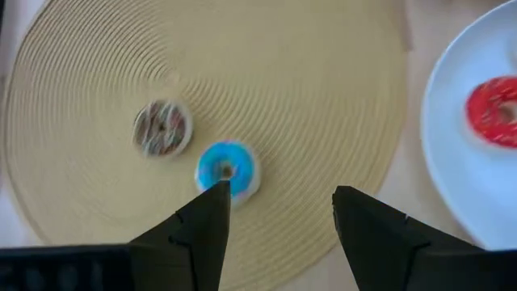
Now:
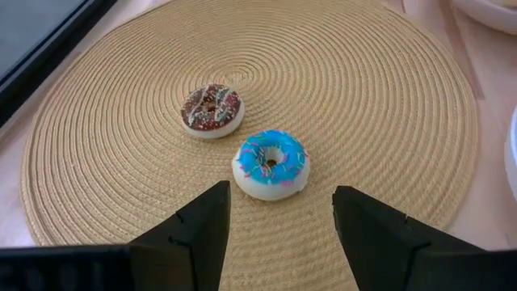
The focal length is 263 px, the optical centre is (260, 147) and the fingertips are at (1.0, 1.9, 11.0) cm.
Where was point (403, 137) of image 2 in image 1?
[334, 128]
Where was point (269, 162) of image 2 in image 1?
[224, 176]
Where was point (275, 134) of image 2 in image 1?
[225, 148]
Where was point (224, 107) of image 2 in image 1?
[171, 129]
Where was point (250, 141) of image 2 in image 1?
[204, 158]
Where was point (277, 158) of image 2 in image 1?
[230, 170]
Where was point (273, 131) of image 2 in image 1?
[223, 144]
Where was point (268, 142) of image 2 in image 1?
[220, 158]
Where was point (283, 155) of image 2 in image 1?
[235, 167]
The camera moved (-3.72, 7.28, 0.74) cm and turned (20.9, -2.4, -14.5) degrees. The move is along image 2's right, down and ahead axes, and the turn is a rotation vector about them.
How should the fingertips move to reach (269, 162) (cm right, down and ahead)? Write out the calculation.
Match in image 1: (224, 176)
Lens distortion: small
With the camera's turn undone = (224, 176) rotated by (-20.9, 2.4, 14.5) degrees = (212, 270)
Shift in y = 270 − 162 = 108 px
Pixels from centre = 270 − 147 = 123 px
Depth = (focal length × move down − pixels from centre × move ahead) / shift = (263 × 7.28 − 123 × 0.74) / 108 = (1914.64 − 91.02) / 108 = 1823.62 / 108 = 16.9 cm
Right of the camera = (x − centre x) × depth / focal length = (269 − 260) × 16.9 / 263 = 0.6 cm
Down from the camera = (y − centre y) × depth / focal length = (162 − 147) × 16.9 / 263 = 1.0 cm
From the fingertips = (right, down, depth) − fingertips = (0.6, 1.0, 16.9) − (1.0, 1.9, 11.0) = (-0.4, -0.9, 5.9) cm
Would the fingertips close on that exact spot? no
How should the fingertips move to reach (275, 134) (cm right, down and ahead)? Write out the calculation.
Match in image 1: (225, 148)
Lens distortion: small
With the camera's turn undone = (225, 148) rotated by (-20.9, 2.4, 14.5) degrees = (222, 239)
Shift in y = 239 − 134 = 105 px
Pixels from centre = 239 − 147 = 92 px
Depth = (focal length × move down − pixels from centre × move ahead) / shift = (263 × 7.28 − 92 × 0.74) / 105 = (1914.64 − 68.08) / 105 = 1846.56 / 105 = 17.6 cm
Right of the camera = (x − centre x) × depth / focal length = (275 − 260) × 17.6 / 263 = 1.0 cm
Down from the camera = (y − centre y) × depth / focal length = (134 − 147) × 17.6 / 263 = -0.9 cm
From the fingertips = (right, down, depth) − fingertips = (1.0, -0.9, 17.6) − (1.0, 1.9, 11.0) = (0.0, -2.8, 6.6) cm
Would the fingertips close on that exact spot? no
